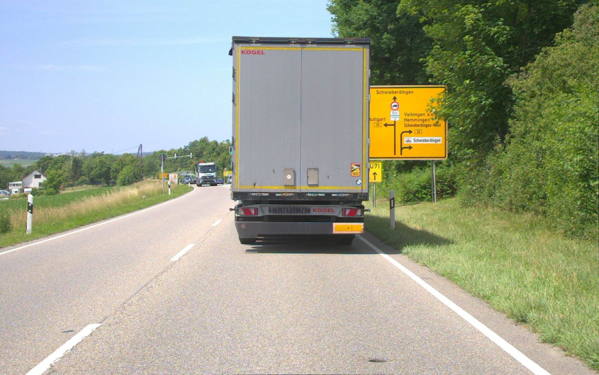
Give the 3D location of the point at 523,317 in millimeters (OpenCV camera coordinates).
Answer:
(2324, 1368, 11009)

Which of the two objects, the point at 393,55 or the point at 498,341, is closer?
the point at 498,341

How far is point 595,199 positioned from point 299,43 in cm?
648

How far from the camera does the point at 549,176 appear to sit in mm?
28106

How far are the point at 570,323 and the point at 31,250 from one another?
48.5 feet

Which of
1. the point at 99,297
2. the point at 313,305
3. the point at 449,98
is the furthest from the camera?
the point at 449,98

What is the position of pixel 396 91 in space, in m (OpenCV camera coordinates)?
(4.06, -3.75, 43.96)

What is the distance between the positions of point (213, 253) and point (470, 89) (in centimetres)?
1772

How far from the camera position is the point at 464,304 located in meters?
12.7

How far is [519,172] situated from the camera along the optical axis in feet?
104

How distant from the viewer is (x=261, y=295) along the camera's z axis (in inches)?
523

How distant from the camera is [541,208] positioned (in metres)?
28.9

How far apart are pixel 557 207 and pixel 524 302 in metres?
15.5

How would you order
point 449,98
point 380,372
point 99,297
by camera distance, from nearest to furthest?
point 380,372 < point 99,297 < point 449,98

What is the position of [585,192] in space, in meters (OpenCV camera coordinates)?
(5.89, 0.18, 21.88)

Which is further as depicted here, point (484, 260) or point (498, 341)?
point (484, 260)

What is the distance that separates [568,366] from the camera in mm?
8669

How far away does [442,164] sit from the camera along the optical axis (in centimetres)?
4781

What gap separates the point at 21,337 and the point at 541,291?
633cm

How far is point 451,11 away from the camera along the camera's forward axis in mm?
39636

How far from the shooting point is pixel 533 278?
47.3ft

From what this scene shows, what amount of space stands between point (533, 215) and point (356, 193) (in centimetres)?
1192

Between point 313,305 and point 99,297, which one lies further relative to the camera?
point 99,297
